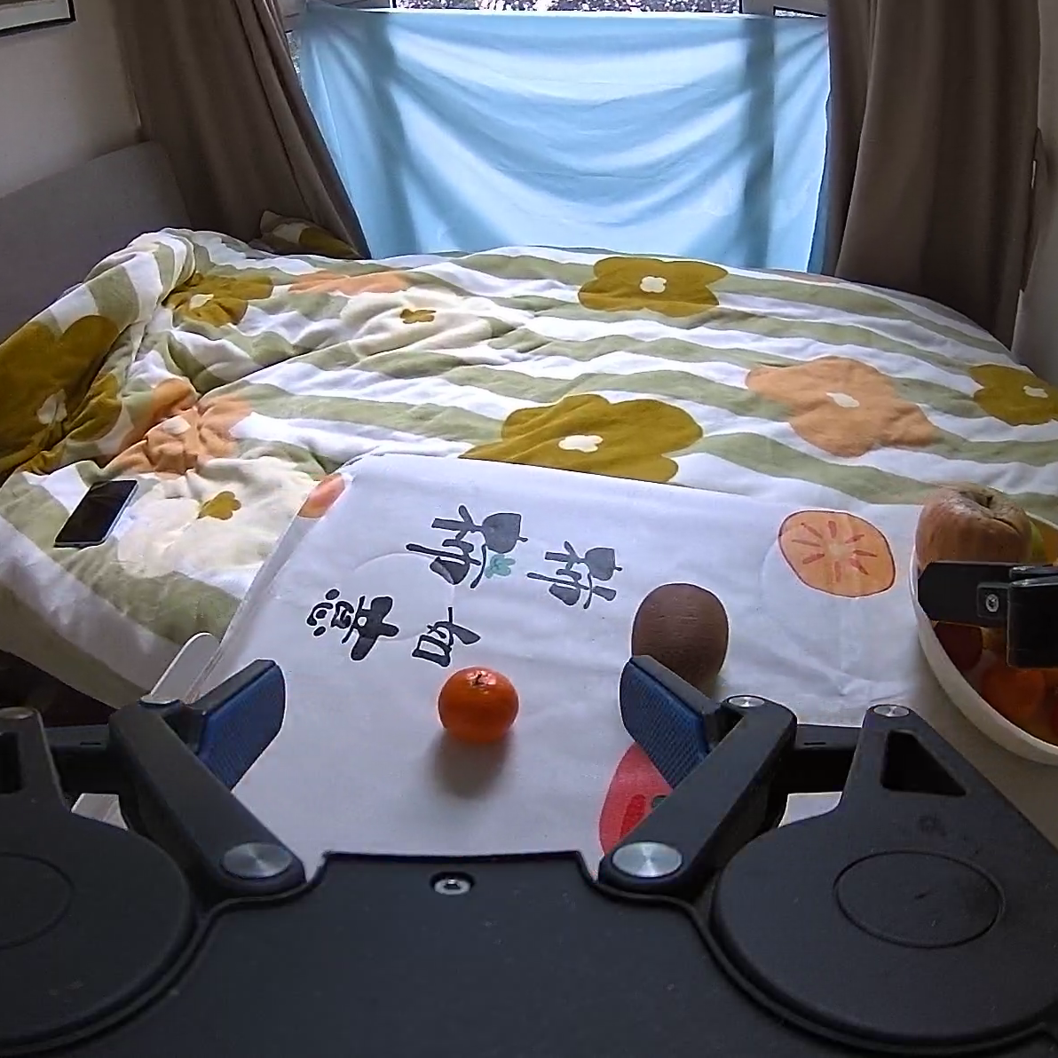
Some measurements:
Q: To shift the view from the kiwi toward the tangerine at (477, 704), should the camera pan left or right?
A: left
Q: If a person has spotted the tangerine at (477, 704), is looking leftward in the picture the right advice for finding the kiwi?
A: no
